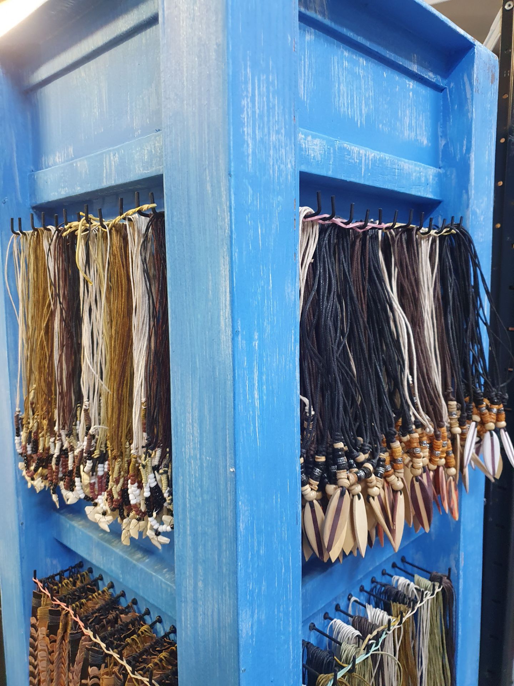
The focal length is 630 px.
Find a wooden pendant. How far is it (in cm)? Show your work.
Position in the image: (336, 522)
Opposite edges: (332, 560), (341, 488)
Size in the image = √((341 - 332)² + (560 - 488)²) = 73 px
Physical size ≈ 5.2 cm
Distance from the camera = focal length · physical size / size in the image = 630 · 5.2 / 73 = 44.9 cm
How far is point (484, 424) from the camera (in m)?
0.58
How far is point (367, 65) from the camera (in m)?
0.51
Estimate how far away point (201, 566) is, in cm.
40.6
